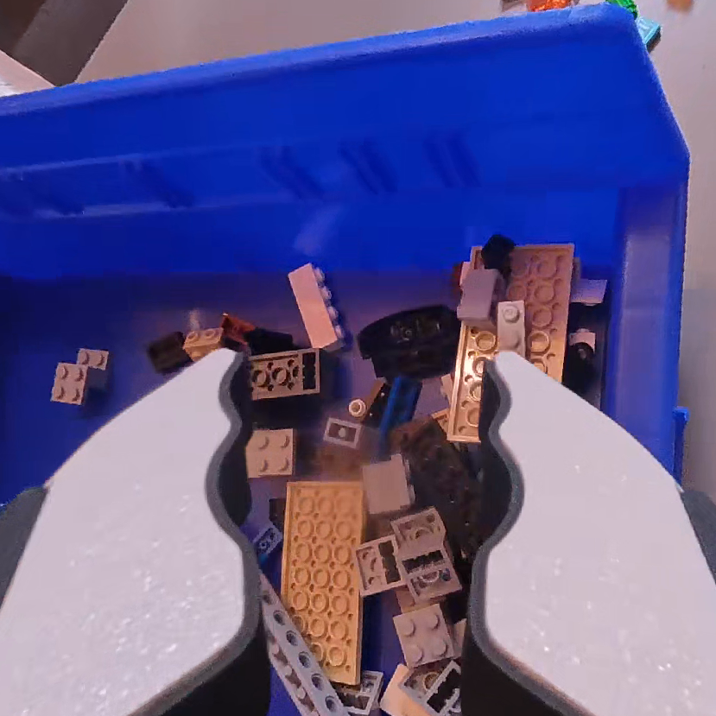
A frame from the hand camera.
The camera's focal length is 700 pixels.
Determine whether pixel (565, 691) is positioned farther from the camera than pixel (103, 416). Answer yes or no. No.
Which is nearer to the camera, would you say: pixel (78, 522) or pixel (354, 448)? pixel (78, 522)
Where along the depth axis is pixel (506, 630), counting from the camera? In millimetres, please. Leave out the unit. 71
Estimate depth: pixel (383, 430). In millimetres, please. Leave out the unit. 236
